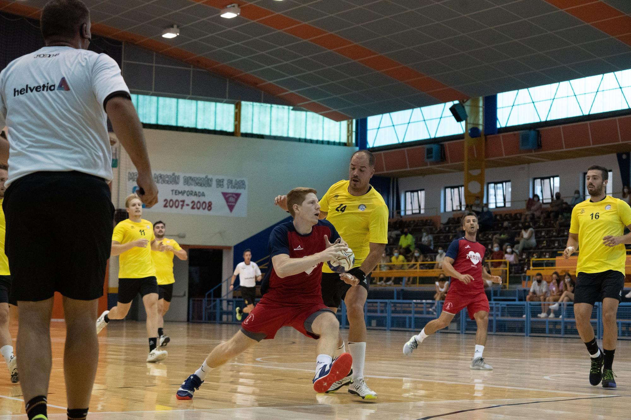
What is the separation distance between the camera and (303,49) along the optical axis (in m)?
25.6

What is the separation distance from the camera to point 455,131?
31.3m

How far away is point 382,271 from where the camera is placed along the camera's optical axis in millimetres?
27547

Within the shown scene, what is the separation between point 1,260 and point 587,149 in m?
25.0

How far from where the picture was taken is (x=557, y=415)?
508 centimetres

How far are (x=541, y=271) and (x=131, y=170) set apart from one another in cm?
1509

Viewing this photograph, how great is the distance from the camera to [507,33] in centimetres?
2211

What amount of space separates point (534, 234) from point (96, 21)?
55.1ft

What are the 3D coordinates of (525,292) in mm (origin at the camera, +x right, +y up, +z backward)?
(5970, -2354, -21578)

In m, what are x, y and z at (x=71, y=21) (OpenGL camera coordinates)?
(-1.07, 0.83, -3.34)

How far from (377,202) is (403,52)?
62.4 feet

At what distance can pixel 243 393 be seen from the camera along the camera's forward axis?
20.2 feet

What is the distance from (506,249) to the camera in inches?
1001

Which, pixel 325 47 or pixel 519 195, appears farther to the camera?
pixel 519 195

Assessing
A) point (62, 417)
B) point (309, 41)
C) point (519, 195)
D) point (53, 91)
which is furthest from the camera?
point (519, 195)

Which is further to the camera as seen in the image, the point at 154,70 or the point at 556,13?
the point at 154,70

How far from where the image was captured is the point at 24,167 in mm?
3131

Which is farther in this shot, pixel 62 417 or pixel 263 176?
pixel 263 176

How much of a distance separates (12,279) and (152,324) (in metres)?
6.79

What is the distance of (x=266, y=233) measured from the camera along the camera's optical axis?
31.3 meters

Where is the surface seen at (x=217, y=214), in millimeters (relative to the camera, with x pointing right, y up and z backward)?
(-3942, -190, -30391)

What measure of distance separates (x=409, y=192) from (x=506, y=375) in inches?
1063

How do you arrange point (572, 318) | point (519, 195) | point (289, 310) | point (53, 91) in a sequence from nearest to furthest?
point (53, 91) → point (289, 310) → point (572, 318) → point (519, 195)
